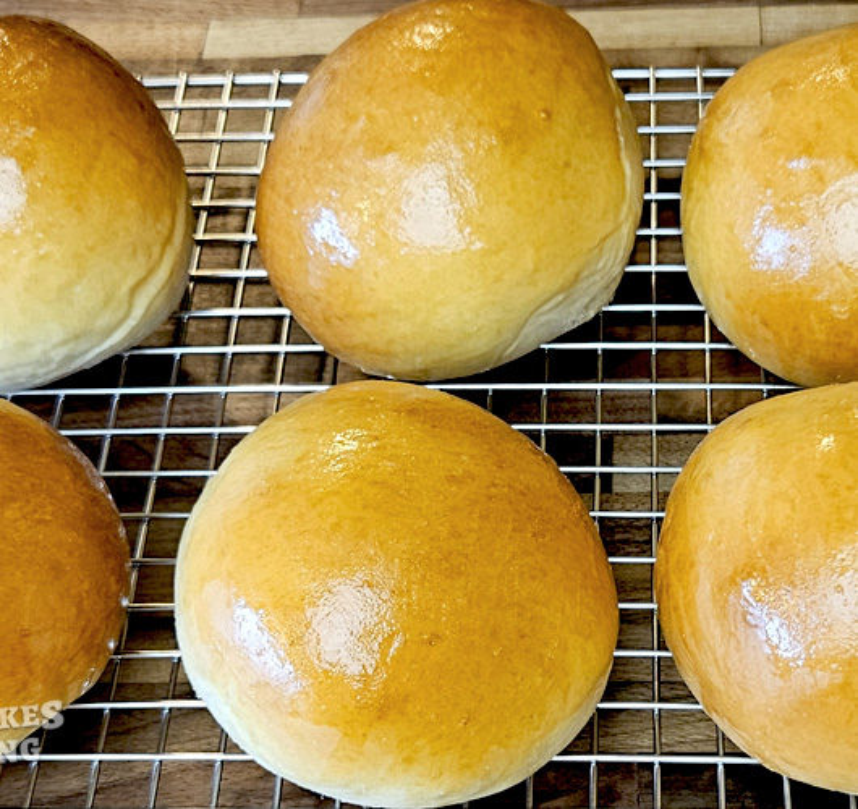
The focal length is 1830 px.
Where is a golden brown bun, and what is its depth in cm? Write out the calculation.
Pixel: (773, 581)
Endpoints: (766, 403), (782, 772)
Span in the image = √((782 − 766)² + (772 − 403)²) = 369 px
Physical span ≈ 9.0 cm
Depth = focal length × physical span / span in the image = 1830 × 9.0 / 369 = 44.6 cm
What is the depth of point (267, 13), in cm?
61.8
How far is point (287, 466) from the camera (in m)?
0.465
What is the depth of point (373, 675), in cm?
44.4
